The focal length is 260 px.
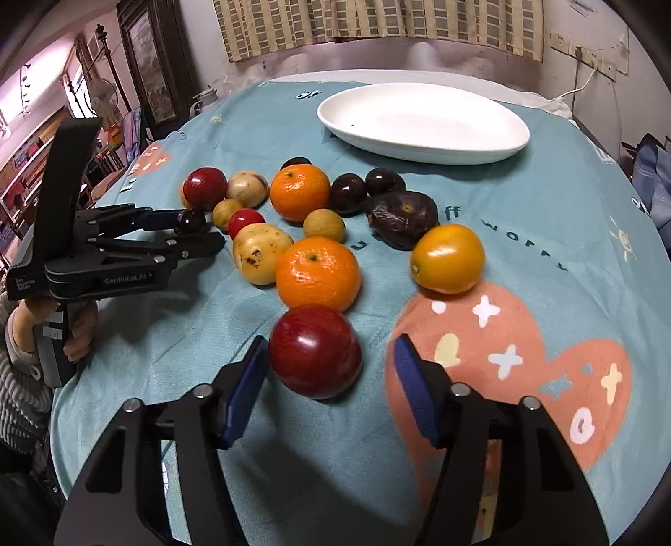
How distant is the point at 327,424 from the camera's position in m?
0.10

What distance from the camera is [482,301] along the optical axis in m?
0.12

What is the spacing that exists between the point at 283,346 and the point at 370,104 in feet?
1.17

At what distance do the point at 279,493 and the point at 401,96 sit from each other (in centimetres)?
45.4

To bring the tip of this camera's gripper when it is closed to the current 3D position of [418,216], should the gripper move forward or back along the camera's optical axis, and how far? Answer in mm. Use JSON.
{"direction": "forward", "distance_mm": 21}

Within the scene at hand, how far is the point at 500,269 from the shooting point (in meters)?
0.13

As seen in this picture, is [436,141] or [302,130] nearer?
[436,141]

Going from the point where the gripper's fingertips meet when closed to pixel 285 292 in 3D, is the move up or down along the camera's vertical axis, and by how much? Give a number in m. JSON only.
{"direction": "up", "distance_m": 0.028}

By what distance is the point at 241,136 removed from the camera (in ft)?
1.10

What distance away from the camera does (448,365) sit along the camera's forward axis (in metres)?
0.11

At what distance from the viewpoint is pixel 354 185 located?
174mm

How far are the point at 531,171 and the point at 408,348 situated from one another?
0.746 feet

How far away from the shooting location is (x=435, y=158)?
0.18 meters

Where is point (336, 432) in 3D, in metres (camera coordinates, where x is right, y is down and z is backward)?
(0.002, 0.071, -0.100)

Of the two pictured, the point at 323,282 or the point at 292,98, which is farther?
the point at 292,98

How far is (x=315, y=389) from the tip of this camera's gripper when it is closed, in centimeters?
3.6

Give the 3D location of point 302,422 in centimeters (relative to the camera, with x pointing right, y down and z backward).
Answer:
(-1.4, 6.8, -10.5)

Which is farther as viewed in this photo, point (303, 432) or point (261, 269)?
point (261, 269)

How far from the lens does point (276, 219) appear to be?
199 millimetres

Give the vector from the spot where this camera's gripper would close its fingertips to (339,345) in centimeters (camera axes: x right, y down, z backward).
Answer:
(0.2, -0.9, 3.4)

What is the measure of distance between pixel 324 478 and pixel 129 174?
1.648 ft

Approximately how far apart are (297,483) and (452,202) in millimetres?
202

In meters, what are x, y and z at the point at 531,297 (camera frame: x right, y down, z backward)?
(0.116, 0.014, -0.117)

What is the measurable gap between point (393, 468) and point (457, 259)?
10.2 centimetres

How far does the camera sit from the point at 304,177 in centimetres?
17.1

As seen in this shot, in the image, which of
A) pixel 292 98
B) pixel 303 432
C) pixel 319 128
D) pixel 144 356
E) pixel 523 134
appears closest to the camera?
pixel 303 432

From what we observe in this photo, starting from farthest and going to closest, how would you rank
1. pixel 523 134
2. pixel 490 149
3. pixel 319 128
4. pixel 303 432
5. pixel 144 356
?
pixel 319 128 > pixel 523 134 > pixel 490 149 > pixel 144 356 > pixel 303 432
